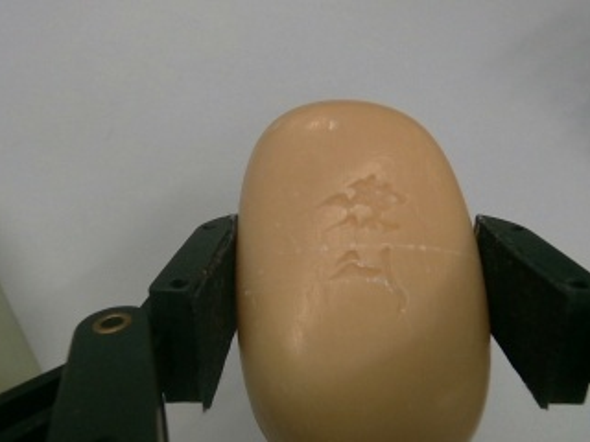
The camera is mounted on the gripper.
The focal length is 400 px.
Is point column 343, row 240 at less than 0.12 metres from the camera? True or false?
True

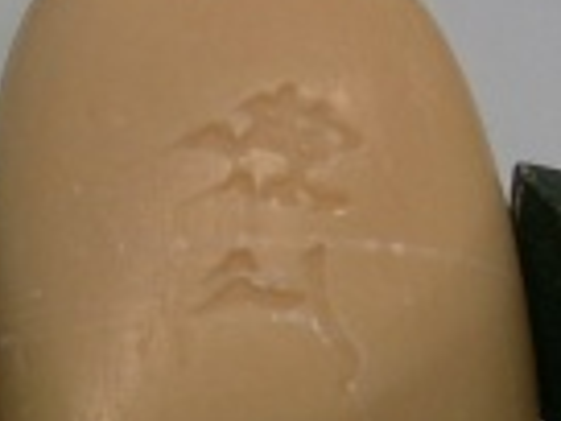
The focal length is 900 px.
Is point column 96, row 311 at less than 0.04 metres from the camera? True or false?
False

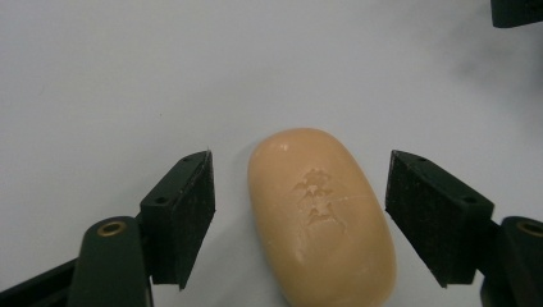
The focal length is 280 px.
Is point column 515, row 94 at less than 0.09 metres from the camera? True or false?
False

